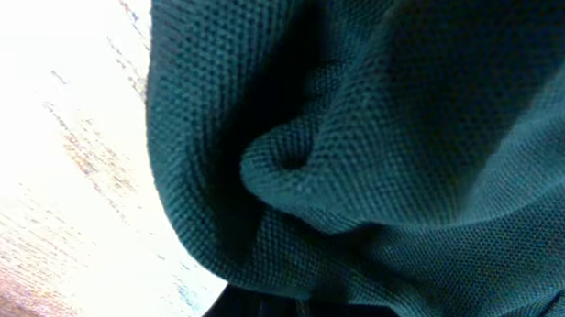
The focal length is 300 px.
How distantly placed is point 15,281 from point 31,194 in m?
0.053

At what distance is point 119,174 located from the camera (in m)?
0.078

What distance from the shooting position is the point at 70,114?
0.067 m

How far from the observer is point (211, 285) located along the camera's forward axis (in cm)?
10.9

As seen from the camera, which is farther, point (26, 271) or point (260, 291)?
point (26, 271)

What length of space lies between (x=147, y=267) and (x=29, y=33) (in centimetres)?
7.7

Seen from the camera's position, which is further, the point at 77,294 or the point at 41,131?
the point at 77,294

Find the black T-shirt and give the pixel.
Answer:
(354, 167)

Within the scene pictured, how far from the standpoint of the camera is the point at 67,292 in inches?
4.47

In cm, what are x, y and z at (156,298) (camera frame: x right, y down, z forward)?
(-4.9, 5.4, 11.5)

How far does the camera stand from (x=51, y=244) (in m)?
0.095

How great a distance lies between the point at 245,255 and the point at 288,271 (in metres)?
0.011

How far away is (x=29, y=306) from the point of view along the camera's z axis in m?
0.120

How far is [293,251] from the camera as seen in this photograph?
65 millimetres

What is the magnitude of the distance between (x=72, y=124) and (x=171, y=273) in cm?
6.1

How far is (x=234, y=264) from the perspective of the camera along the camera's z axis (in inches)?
2.43

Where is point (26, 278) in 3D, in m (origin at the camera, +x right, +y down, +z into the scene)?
(-0.094, 0.044, 0.108)
